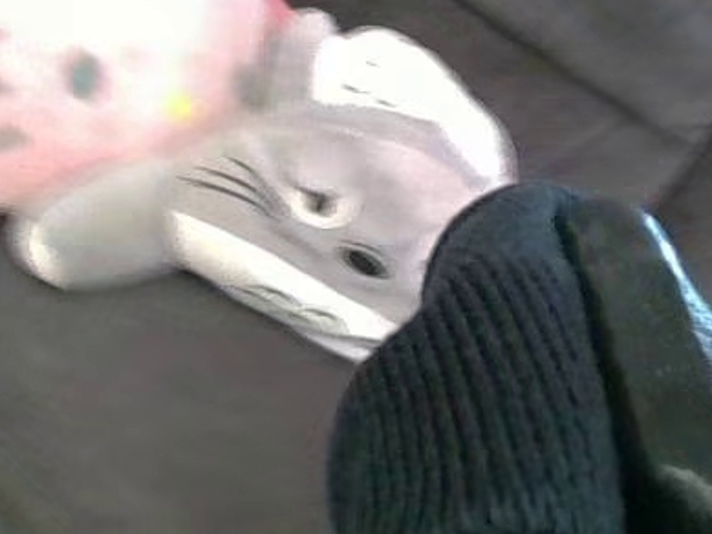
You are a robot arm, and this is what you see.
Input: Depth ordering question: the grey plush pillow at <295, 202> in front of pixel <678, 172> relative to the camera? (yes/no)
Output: Yes.
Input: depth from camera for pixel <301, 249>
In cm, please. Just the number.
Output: 64.6
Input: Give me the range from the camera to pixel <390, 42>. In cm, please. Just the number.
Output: 79.4
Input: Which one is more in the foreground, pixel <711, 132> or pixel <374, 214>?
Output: pixel <374, 214>
